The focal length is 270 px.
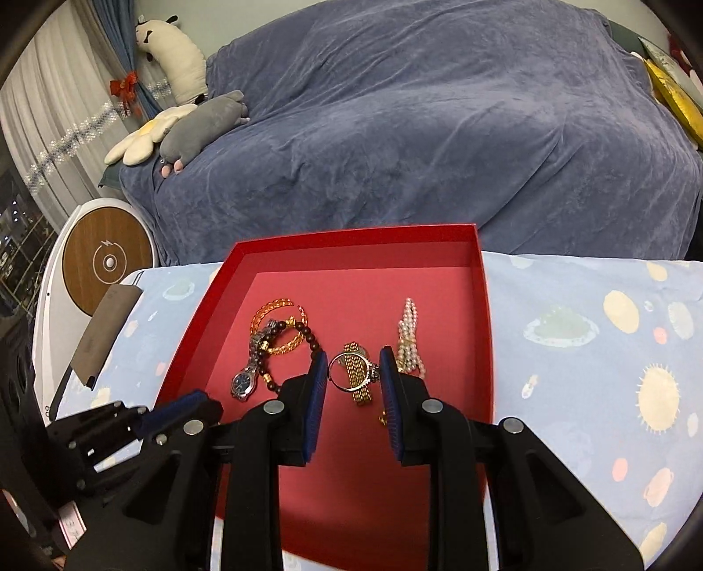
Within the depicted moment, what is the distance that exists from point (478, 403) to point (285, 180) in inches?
27.59

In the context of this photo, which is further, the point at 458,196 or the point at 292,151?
the point at 292,151

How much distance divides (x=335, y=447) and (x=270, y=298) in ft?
0.539

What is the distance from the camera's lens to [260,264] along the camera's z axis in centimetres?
29.1

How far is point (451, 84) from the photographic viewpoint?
2.050ft

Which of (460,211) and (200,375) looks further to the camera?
(460,211)

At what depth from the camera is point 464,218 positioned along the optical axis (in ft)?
1.983

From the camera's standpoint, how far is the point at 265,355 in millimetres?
225

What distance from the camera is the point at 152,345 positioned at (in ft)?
0.918

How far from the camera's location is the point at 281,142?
2.187 feet

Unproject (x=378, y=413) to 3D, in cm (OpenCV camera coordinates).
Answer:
(1.9, 9.0, 17.5)

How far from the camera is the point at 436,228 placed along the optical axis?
20.8 cm

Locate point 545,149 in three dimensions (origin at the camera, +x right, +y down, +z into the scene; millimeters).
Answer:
(447, -311, 445)

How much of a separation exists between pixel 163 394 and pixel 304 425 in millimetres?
181

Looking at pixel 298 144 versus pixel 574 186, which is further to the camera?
pixel 298 144

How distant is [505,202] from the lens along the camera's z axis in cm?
54.5

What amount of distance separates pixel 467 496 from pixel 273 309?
0.242 metres

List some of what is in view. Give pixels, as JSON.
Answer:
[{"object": "red tray", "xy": [481, 308]}, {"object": "grey case", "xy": [101, 334]}, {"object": "silver ring", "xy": [351, 372]}]
